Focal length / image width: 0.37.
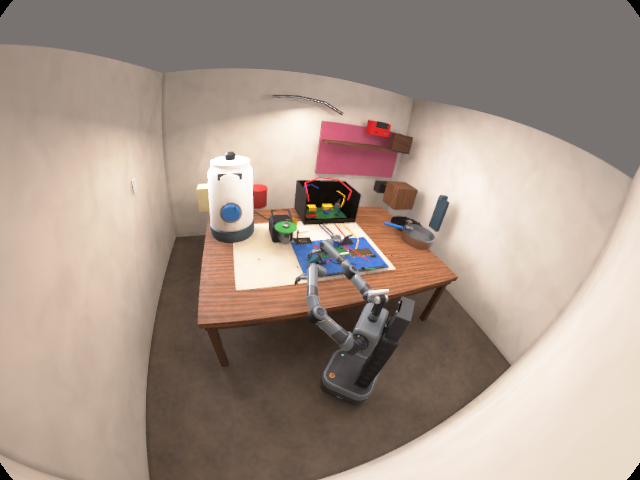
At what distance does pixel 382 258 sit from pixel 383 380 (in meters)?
1.25

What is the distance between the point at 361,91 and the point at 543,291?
3710mm

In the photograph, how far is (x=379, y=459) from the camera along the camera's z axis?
1.09 metres

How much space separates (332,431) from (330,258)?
1.58 metres

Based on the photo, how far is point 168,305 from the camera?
2313mm

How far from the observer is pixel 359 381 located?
1642 mm

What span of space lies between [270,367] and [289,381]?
229 millimetres

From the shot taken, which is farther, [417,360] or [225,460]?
[417,360]

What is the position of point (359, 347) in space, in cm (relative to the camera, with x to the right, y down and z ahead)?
(22.5, 61.2, 123.0)

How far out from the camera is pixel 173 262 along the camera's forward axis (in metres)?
2.94

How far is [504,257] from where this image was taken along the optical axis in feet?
7.46

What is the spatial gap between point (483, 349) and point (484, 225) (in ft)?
5.31

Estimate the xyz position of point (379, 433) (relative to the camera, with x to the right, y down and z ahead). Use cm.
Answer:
(51.0, 165.8, 148.9)

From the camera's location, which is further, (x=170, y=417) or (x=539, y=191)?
(x=539, y=191)

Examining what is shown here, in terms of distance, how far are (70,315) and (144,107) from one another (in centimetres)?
222.4

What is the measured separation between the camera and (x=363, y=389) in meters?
1.65

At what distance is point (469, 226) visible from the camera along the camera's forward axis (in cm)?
278.9

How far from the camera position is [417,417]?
1.61 metres

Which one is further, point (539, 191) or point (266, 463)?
point (539, 191)

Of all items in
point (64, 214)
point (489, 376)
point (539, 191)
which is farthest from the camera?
point (489, 376)

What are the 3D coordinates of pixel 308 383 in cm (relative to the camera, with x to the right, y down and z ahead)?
(-10.5, 131.5, 187.8)

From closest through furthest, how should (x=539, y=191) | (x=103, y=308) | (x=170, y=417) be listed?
(x=103, y=308), (x=170, y=417), (x=539, y=191)

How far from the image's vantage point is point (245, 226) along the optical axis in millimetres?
2244
